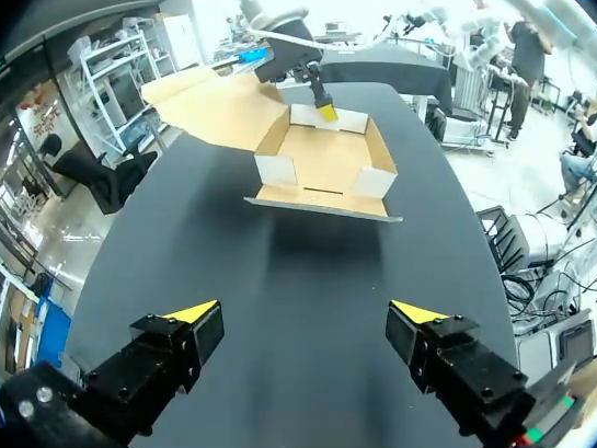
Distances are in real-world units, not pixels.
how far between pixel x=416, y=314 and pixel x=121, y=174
1893 millimetres
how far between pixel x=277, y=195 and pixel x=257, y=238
89 millimetres
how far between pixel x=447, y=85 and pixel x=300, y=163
1242 millimetres
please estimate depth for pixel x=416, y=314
84 millimetres
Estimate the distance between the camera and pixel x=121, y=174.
1320 millimetres
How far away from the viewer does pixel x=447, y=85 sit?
920 millimetres
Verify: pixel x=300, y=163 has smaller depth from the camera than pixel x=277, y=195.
No
